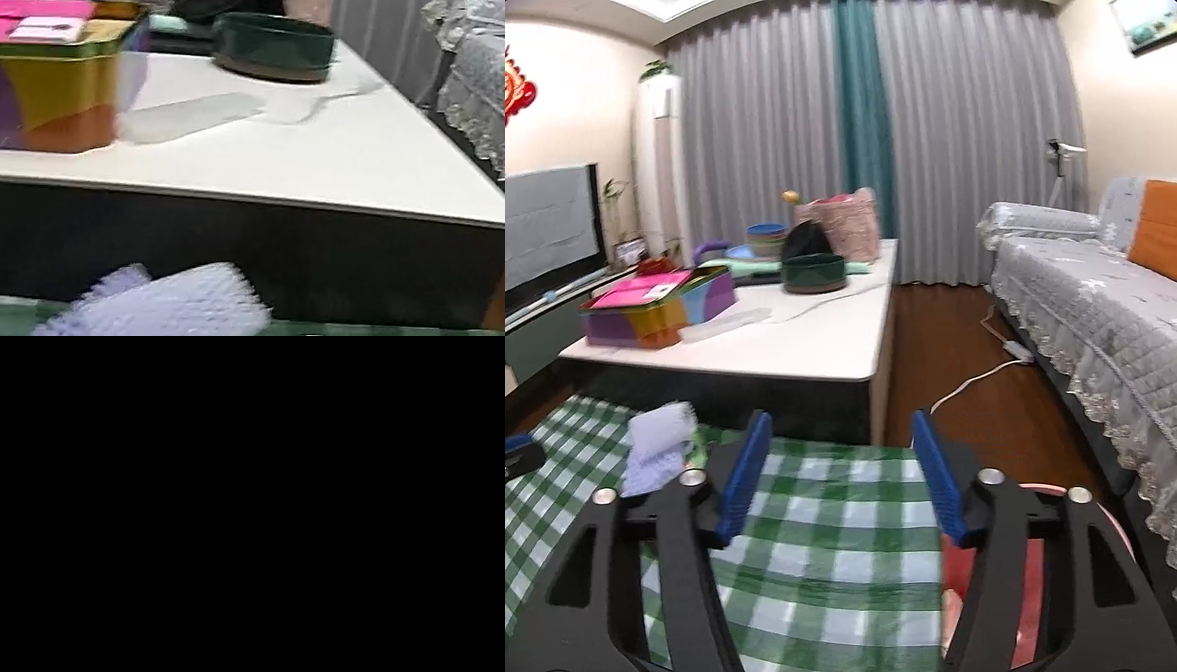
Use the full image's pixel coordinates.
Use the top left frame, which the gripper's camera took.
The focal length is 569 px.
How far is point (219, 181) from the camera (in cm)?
35.8
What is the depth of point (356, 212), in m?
0.362
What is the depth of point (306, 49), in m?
0.605
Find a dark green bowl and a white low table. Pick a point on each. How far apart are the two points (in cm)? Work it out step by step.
Dark green bowl: at (273, 48), depth: about 59.3 cm
White low table: at (283, 158), depth: about 40.9 cm
Gap across the image: about 15.5 cm
Depth gap = 59.3 - 40.9 = 18.4 cm
Total distance = sqrt(gap across the image^2 + depth gap^2) = sqrt(15.5^2 + 18.4^2) = 24.1 cm
